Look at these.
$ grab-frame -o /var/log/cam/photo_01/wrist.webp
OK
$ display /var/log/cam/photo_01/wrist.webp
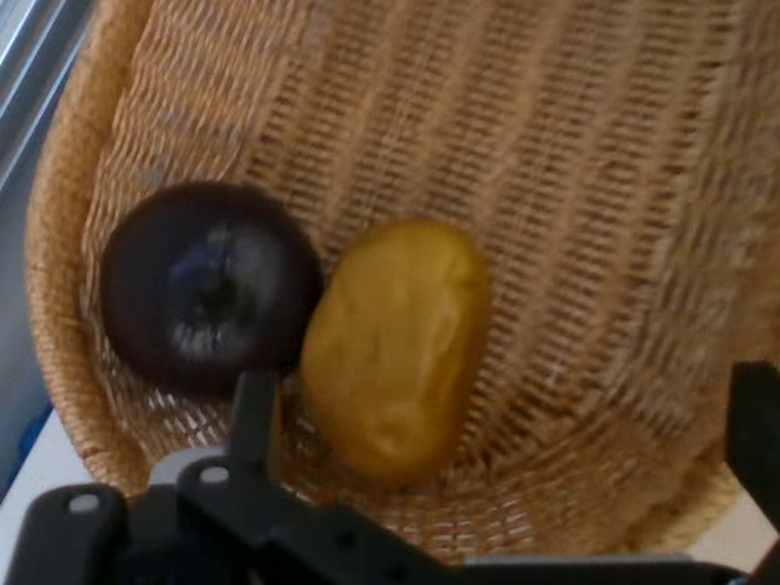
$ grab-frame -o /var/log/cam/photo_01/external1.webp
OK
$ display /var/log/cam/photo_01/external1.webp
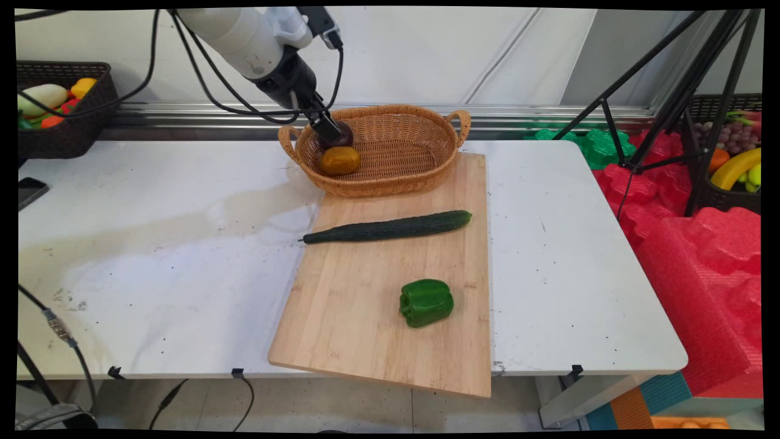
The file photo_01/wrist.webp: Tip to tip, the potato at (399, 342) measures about 3.6 inches.
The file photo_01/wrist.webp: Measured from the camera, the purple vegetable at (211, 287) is 13.5 inches away.
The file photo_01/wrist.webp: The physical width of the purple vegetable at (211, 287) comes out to 3.0 inches.
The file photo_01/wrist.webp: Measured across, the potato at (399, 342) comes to 2.4 inches.
